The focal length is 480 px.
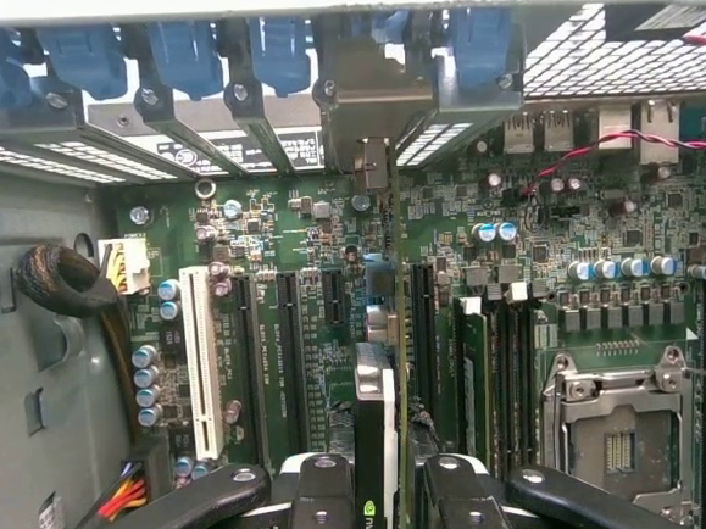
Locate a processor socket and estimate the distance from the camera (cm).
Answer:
(612, 438), 23.2 cm

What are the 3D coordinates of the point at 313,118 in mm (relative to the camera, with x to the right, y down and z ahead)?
(-10, -37, 123)

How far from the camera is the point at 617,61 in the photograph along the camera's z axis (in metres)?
0.146

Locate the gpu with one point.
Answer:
[376,430]

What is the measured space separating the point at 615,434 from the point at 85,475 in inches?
9.44

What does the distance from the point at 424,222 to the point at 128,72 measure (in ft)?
0.477

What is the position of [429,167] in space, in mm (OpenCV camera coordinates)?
(35, -44, 221)

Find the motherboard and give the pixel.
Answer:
(271, 235)

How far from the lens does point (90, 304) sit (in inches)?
6.55

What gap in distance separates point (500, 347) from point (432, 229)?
6.4 centimetres

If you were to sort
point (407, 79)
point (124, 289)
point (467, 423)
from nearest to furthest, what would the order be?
point (407, 79), point (124, 289), point (467, 423)

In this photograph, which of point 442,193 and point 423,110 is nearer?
point 423,110

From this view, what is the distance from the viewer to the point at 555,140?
0.678ft

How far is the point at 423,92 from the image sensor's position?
0.113 metres

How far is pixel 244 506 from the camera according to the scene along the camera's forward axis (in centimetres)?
9.1

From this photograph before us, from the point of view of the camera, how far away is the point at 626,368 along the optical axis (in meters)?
0.231

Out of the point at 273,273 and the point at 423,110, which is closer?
the point at 423,110

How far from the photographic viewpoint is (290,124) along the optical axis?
0.406 feet

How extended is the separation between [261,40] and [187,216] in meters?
0.136

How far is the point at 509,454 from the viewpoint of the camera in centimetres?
22.8
